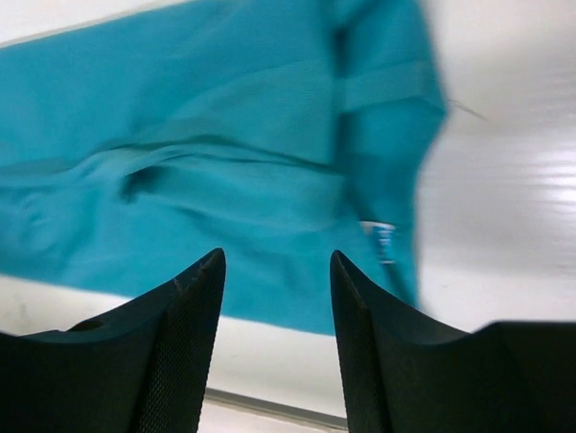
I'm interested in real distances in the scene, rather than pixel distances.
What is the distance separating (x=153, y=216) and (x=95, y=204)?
55 millimetres

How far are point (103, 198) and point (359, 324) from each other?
0.820 ft

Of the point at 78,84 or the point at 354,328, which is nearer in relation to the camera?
the point at 354,328

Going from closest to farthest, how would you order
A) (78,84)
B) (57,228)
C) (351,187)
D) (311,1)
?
1. (311,1)
2. (351,187)
3. (78,84)
4. (57,228)

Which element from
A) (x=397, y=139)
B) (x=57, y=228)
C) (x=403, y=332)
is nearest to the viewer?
(x=403, y=332)

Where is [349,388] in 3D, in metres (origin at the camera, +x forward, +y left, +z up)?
(0.099, -0.016, -0.045)

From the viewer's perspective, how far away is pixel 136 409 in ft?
0.22

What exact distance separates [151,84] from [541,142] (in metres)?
0.20

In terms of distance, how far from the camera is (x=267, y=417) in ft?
1.11

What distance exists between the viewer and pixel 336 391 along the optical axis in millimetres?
299

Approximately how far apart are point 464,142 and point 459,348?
158 mm

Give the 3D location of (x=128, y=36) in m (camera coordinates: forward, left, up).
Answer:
(0.205, 0.088, 0.100)

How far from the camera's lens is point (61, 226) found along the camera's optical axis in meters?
0.32

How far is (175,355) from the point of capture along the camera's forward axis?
0.09m

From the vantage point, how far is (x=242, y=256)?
25.6 cm

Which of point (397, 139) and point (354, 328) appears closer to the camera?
point (354, 328)

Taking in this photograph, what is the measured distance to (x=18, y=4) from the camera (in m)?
0.23

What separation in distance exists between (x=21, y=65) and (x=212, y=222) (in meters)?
0.17

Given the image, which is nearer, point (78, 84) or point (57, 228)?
point (78, 84)

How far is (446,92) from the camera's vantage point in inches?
6.62

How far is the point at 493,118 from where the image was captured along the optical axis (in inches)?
6.55

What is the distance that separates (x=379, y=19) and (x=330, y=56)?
0.084 feet

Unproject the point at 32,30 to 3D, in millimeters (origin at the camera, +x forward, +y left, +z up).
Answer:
(236, 163, 118)
